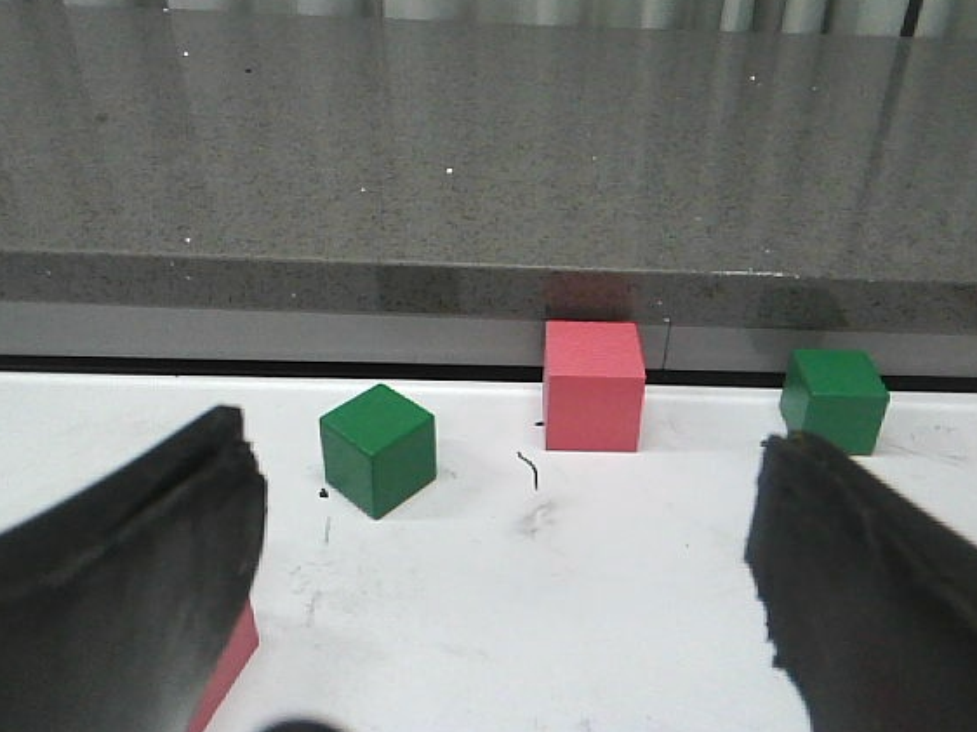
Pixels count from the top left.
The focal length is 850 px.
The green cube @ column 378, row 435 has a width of 7.3 cm.
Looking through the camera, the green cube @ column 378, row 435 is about 47.3 cm away.
